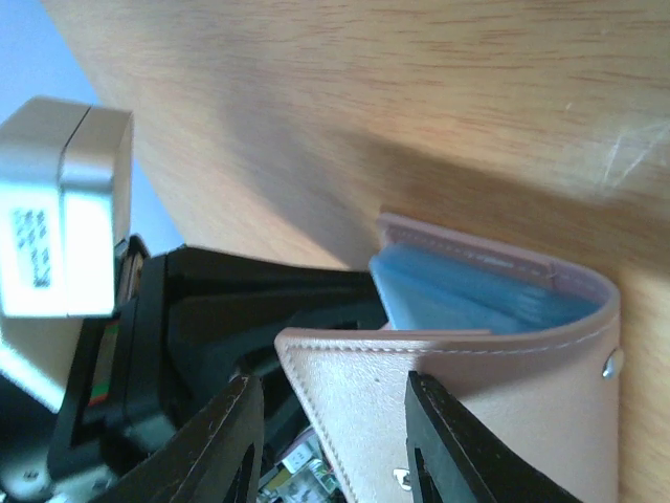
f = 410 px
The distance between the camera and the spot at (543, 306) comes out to 4 inches.
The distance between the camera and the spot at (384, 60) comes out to 4 inches.
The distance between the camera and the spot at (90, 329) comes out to 5 inches.
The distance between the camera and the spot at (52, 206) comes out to 3 inches.
